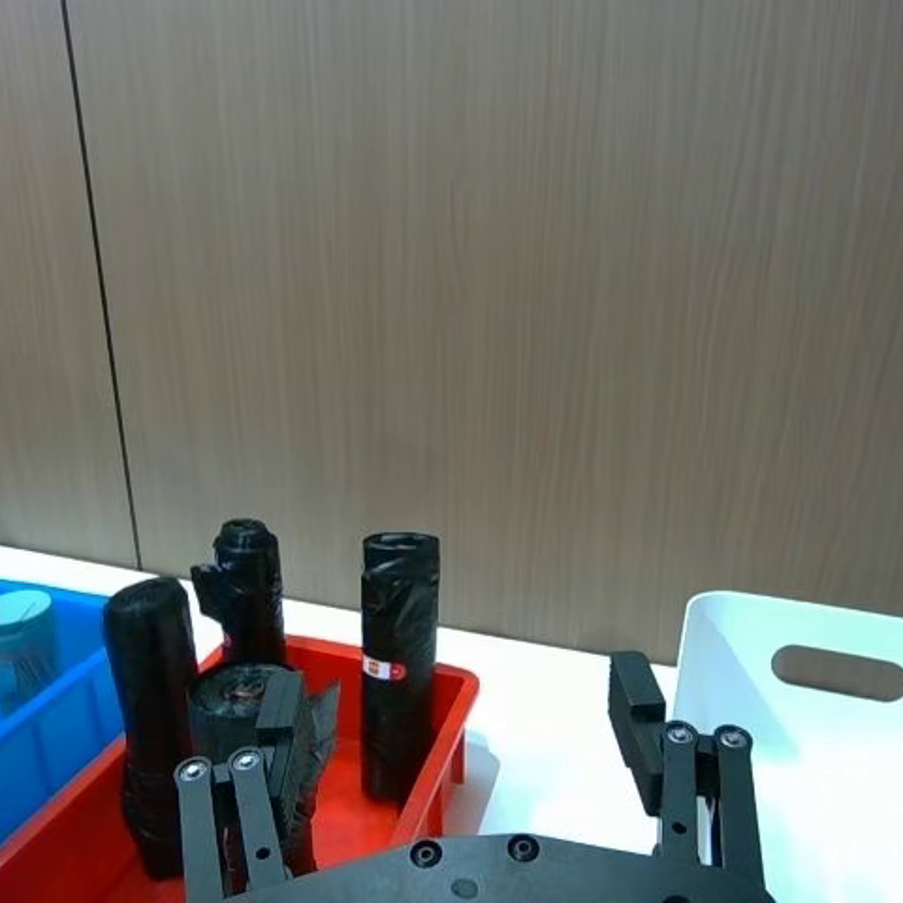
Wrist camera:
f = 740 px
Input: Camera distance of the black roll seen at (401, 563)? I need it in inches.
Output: 16.5 in
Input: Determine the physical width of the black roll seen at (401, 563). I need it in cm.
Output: 4.0 cm
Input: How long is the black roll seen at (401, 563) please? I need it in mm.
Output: 159 mm
